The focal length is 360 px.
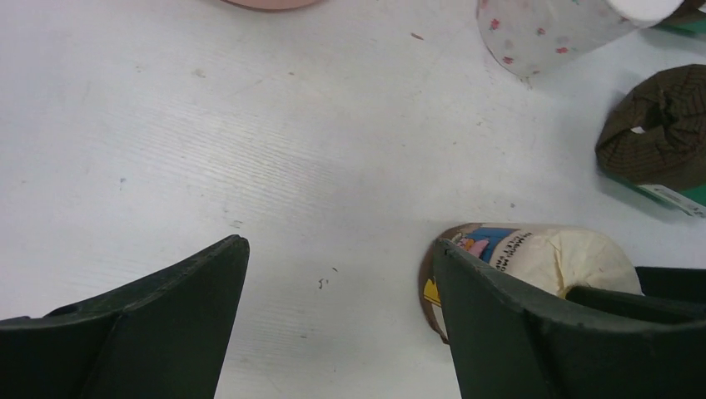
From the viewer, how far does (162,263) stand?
0.27 m

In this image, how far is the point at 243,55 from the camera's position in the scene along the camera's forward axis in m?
0.29

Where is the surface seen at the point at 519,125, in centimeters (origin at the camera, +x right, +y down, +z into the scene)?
(16.8, -7.8, 35.9)

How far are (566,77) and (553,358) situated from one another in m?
0.41

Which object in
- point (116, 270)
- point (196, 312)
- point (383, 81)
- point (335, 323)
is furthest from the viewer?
point (383, 81)

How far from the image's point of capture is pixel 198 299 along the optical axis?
0.10 meters

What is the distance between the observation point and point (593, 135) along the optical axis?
1.263 ft

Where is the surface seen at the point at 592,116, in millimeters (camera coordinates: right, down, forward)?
(261, -95, 386)

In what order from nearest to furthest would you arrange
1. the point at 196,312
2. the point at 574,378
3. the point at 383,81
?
1. the point at 574,378
2. the point at 196,312
3. the point at 383,81

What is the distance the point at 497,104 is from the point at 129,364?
0.36 m

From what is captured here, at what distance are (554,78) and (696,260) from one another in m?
0.28

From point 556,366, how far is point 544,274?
0.18 metres

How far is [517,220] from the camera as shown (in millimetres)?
353

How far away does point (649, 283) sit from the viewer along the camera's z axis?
0.858 feet

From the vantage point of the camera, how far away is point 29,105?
0.25 meters

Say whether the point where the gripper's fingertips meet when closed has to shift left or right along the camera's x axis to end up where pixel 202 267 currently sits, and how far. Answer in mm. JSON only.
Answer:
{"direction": "left", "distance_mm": 39}

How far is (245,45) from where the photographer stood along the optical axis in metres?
0.29

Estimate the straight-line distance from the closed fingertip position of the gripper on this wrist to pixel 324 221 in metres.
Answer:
0.15

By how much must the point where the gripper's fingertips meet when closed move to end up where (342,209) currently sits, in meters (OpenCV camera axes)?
(-0.002, -0.013, 0.155)

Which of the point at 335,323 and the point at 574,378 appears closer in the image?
the point at 574,378

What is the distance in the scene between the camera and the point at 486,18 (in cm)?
33.9

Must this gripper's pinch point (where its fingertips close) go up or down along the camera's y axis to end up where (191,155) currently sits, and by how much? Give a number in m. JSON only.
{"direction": "up", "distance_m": 0.054}

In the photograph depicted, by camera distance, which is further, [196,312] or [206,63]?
[206,63]

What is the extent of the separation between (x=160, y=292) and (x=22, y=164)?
0.24m

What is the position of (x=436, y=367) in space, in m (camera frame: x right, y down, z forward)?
(0.077, 0.147, 0.322)

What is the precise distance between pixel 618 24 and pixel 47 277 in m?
0.45

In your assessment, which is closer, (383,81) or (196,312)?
(196,312)
